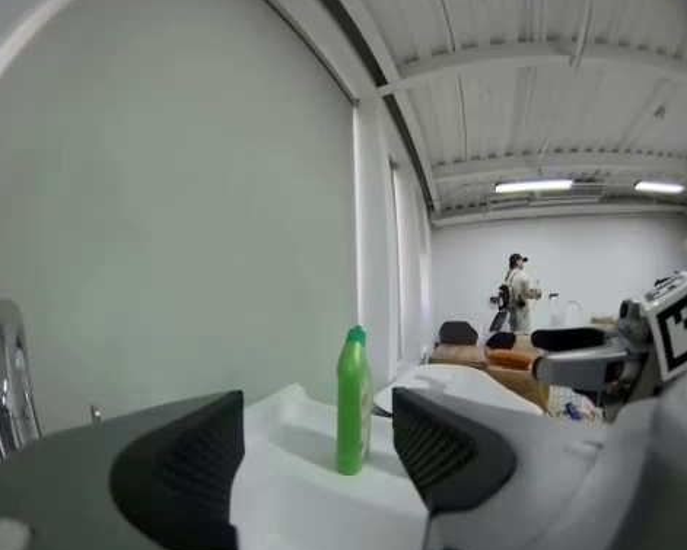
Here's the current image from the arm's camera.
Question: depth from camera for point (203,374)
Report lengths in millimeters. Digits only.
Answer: 408

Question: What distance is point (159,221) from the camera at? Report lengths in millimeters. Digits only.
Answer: 354

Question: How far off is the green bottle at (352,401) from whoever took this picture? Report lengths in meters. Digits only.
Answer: 0.275

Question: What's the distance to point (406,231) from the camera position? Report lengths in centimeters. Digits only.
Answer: 219.2

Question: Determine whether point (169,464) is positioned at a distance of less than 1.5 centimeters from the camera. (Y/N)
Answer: N

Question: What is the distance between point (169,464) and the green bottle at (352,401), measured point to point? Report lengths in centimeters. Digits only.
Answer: 27.8

